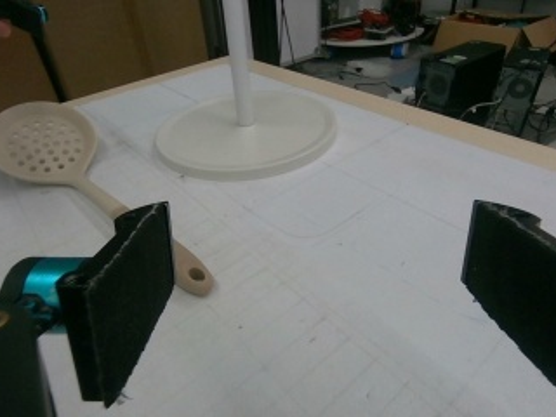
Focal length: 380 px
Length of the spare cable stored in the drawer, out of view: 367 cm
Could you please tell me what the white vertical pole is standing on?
The white pole is standing on a round white base.
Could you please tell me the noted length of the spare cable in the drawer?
367 cm
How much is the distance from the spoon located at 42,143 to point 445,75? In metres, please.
about 1.47 meters
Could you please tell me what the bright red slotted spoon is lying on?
The slotted spoon is actually beige, and it is lying on a white tabletop.
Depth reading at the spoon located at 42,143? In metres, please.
about 0.40 meters
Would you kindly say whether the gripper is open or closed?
It is open.
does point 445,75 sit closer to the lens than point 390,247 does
no
